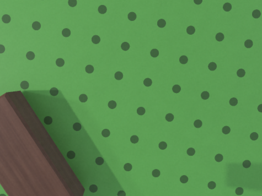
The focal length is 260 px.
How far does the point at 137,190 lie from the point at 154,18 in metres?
0.096

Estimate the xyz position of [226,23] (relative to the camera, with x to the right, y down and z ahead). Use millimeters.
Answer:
(51, -40, 140)

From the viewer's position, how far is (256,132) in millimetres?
146

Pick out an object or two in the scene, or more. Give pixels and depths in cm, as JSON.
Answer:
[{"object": "block", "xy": [23, 159], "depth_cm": 12.1}]

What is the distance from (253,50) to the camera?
142mm

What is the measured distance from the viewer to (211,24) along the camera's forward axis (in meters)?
0.140

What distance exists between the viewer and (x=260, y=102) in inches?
5.69

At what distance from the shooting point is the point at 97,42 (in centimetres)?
13.8

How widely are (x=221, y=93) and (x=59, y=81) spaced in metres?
0.089

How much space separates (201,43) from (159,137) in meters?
0.057

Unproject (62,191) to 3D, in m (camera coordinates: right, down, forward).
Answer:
(-0.033, 0.046, 0.123)

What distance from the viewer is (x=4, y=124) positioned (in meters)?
0.119

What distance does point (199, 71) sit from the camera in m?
0.142

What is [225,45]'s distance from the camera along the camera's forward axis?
141mm

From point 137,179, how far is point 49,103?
0.065 metres
